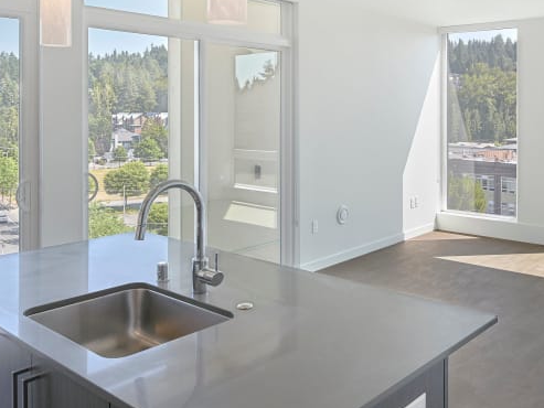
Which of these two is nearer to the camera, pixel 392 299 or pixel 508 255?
pixel 392 299

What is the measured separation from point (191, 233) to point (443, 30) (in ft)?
14.5

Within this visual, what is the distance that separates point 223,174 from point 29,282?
120 inches

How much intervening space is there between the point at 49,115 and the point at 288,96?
221 centimetres

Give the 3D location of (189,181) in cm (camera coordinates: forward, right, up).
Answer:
(484, -60, 16)

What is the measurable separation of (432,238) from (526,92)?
1.97 meters

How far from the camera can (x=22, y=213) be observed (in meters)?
3.99

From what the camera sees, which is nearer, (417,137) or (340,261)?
(340,261)

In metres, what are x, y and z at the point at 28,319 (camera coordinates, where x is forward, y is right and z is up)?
(1.81, -0.65, -0.31)

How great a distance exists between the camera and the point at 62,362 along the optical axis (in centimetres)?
149

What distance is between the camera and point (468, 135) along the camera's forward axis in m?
7.54

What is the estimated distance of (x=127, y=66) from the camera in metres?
4.47

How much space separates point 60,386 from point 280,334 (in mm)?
531

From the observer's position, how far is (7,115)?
389 cm

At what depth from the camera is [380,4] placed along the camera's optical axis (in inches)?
240

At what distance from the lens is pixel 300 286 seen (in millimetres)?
2092

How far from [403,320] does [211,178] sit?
11.4ft

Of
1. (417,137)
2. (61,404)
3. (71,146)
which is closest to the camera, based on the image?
(61,404)

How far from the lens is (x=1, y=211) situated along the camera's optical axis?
3912 mm

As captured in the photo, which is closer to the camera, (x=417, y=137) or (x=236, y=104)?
(x=236, y=104)

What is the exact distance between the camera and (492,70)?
7236mm

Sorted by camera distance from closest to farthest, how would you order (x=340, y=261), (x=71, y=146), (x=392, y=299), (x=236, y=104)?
(x=392, y=299) → (x=71, y=146) → (x=236, y=104) → (x=340, y=261)

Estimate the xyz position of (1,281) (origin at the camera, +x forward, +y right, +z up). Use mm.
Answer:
(2202, -872, -257)
